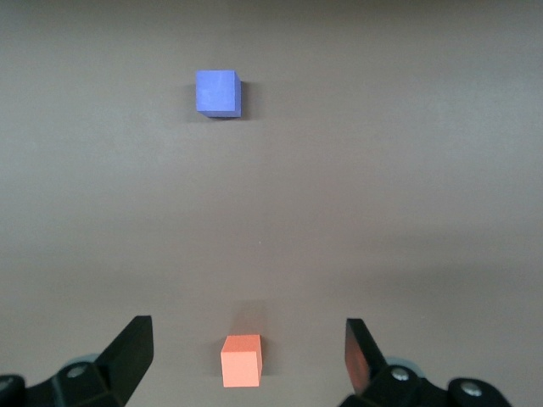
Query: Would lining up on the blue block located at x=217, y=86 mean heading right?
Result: no
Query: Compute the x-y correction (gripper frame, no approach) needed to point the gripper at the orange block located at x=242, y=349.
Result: 4 cm left / 23 cm down
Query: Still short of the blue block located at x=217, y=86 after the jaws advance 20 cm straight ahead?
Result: yes
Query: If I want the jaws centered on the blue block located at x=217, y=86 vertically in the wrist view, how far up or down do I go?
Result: 20 cm up
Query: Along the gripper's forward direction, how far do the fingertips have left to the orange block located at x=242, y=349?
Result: 37 cm
